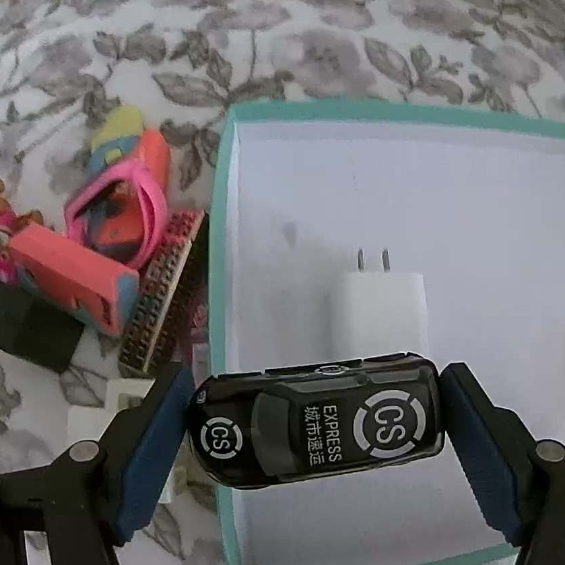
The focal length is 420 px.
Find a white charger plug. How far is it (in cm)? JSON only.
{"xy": [379, 314], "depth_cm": 17.3}
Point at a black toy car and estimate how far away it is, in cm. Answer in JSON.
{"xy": [318, 429], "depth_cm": 9.3}
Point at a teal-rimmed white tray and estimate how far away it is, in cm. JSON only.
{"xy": [221, 230], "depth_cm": 18.6}
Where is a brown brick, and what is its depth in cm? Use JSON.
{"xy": [163, 293], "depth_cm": 18.1}
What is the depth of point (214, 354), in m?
0.163
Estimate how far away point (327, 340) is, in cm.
19.6
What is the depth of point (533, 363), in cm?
19.7
